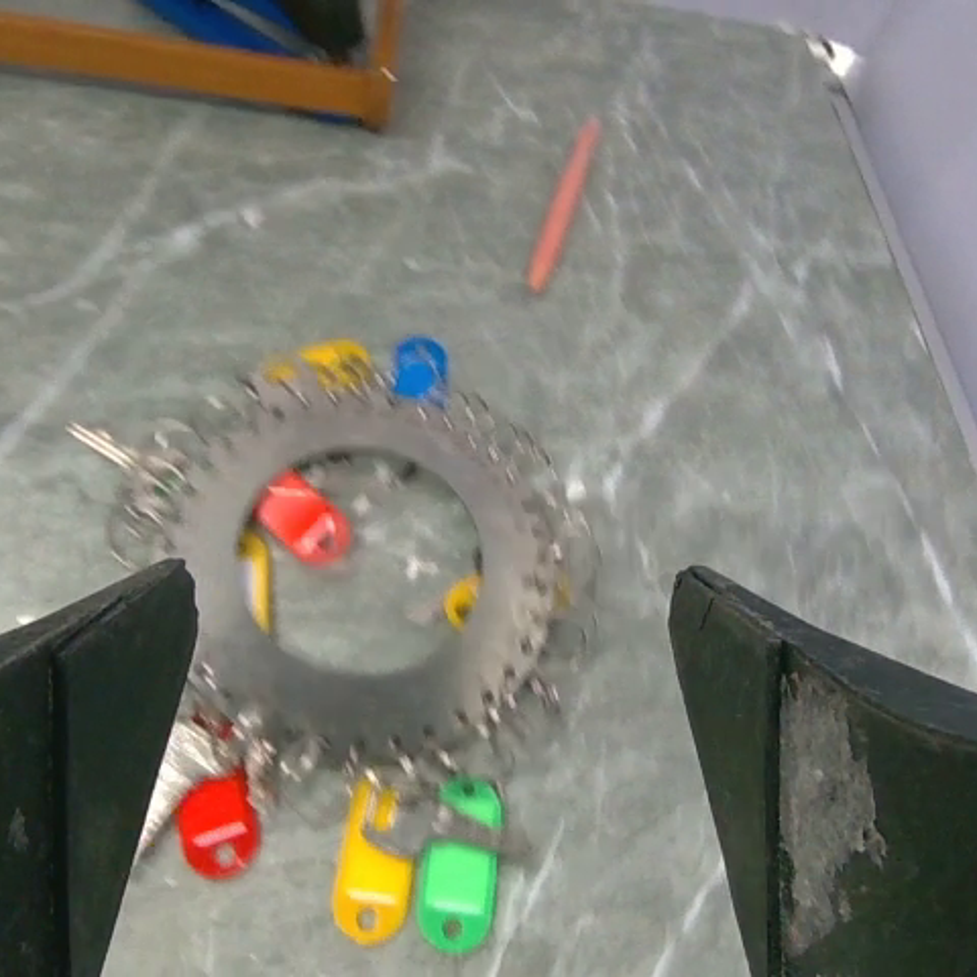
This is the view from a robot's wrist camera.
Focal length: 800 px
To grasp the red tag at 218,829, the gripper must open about 0.9 inches.
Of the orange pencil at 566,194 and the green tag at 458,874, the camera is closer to the green tag.
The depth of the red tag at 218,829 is 9.3 inches.
